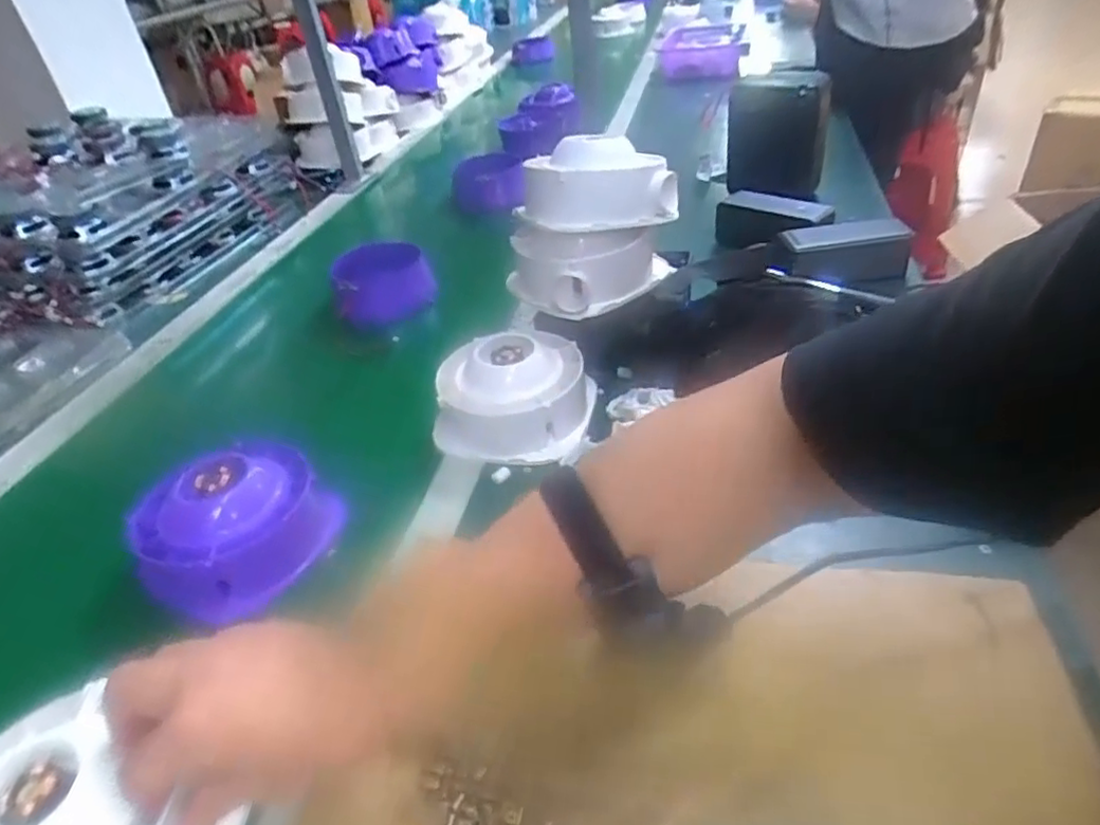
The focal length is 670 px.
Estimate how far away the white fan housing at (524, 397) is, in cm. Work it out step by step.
Endpoints: (436, 396), (596, 396)
Real size ≈ 14.1 cm
Apparent size = 596 − 436 = 160 px
Distance = focal length × real size ÷ apparent size = 670 × 14.1 ÷ 160 = 59.0 cm
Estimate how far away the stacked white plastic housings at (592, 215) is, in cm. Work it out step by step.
Endpoints: (594, 134), (594, 315)
Real size ≈ 16.3 cm
Apparent size = 315 − 134 = 181 px
Distance = focal length × real size ÷ apparent size = 670 × 16.3 ÷ 181 = 60.3 cm
